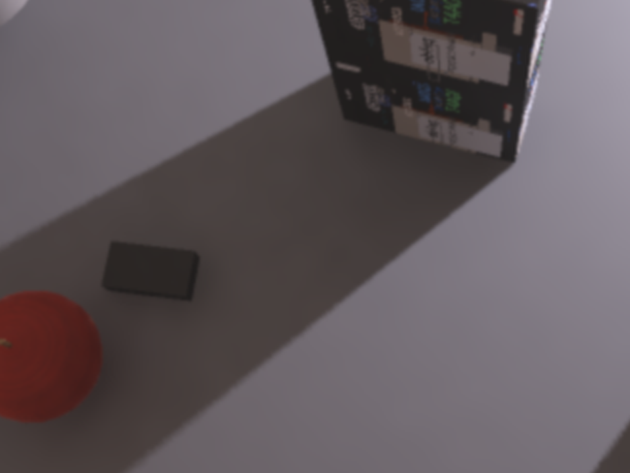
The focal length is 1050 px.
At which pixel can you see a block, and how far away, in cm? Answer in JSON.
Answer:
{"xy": [150, 270], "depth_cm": 53.3}

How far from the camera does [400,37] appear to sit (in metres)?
0.44

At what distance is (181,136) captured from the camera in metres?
0.56

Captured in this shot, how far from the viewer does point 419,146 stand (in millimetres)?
545

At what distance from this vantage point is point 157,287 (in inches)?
20.87

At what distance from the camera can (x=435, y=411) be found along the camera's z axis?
50.7 cm

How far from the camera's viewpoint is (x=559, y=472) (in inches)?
19.35

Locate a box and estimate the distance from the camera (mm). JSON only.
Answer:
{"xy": [431, 8], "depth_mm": 405}
